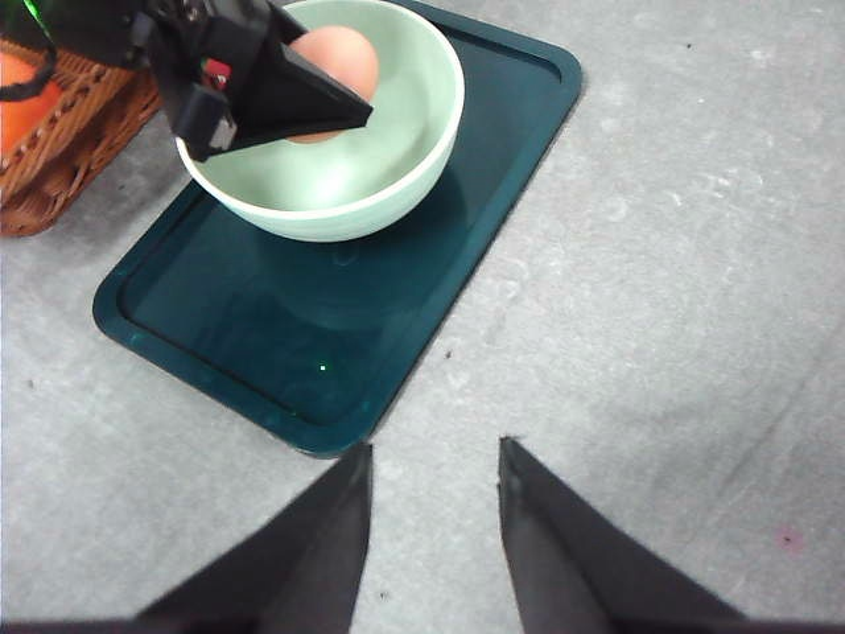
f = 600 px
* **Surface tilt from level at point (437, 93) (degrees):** 64
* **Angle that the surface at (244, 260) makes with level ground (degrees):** 1
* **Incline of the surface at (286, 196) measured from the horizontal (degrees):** 29
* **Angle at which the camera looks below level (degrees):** 65
